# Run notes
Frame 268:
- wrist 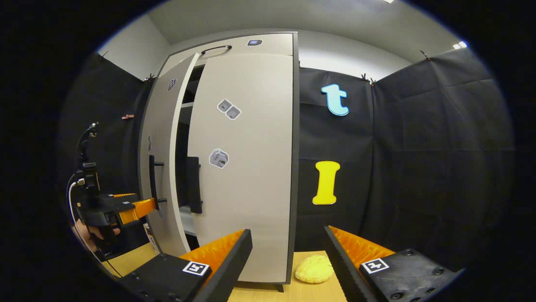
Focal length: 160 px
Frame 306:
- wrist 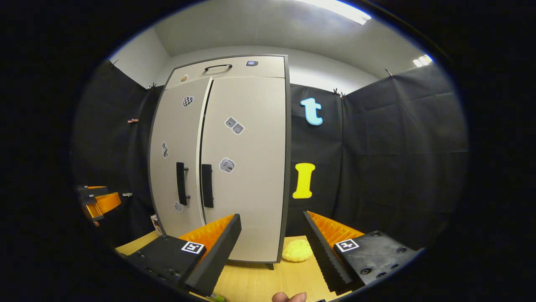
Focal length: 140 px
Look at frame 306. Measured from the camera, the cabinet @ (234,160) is 36 cm away.
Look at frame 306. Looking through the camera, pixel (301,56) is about 136 cm away.
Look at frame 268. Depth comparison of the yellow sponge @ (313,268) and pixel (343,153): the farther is pixel (343,153).
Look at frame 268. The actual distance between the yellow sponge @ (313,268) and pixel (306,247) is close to 53 cm.
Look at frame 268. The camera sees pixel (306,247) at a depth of 93 cm.
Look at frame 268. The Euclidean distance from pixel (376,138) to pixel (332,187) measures 56 cm.
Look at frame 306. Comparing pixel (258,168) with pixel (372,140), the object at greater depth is pixel (372,140).
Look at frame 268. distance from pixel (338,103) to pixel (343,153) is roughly 42 cm
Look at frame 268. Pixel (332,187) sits 97 cm from the camera.
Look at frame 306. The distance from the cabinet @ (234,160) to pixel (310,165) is 83 cm.
